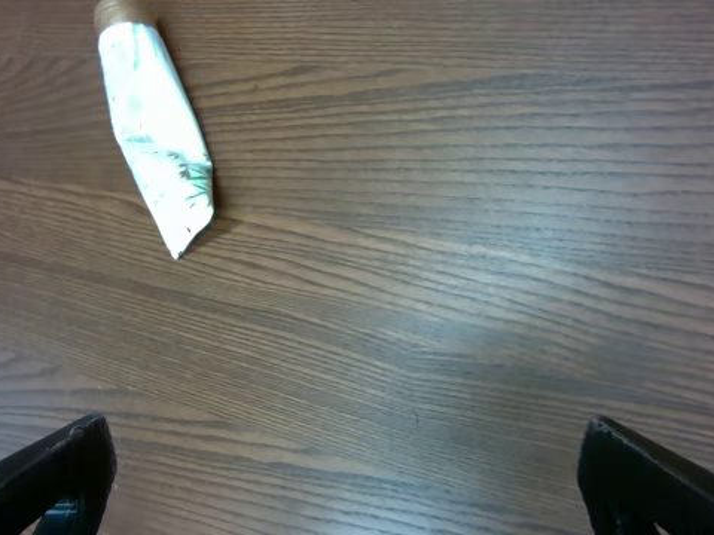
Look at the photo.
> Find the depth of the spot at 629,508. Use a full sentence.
Along the camera's viewing axis, the spot at 629,508 is 8.2 centimetres out.
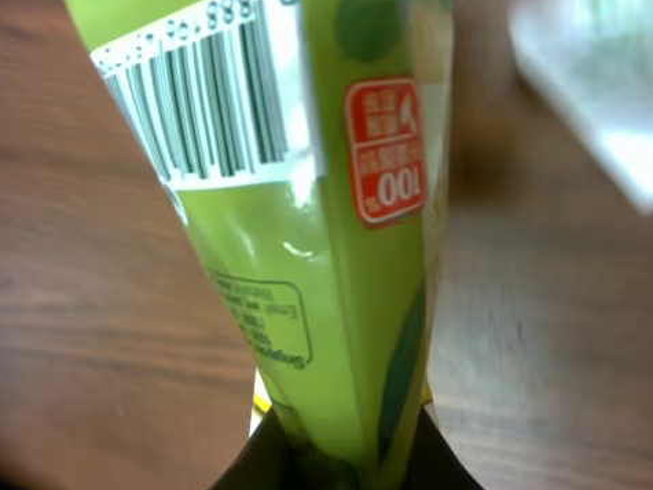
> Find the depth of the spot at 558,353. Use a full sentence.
Along the camera's viewing axis, the spot at 558,353 is 17.5 centimetres out.
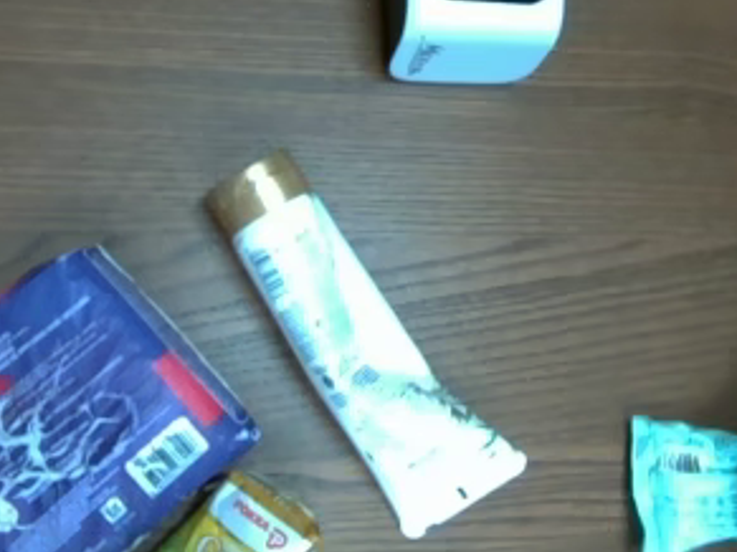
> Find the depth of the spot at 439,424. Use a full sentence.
Along the camera's viewing axis, the spot at 439,424 is 41.7 centimetres out.
